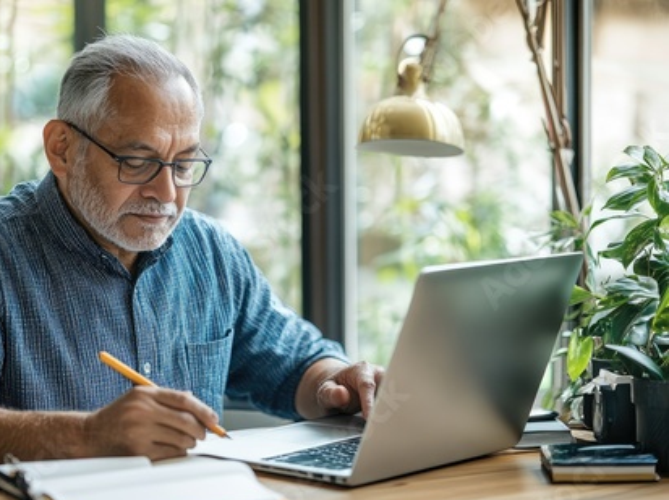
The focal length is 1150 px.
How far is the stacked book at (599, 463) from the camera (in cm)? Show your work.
Edge pixels: (541, 463), (657, 463)
Real span ≈ 14.9 cm
Apparent span = 657 − 541 = 116 px
Depth = focal length × real span / apparent span = 1150 × 14.9 / 116 = 147.7 cm
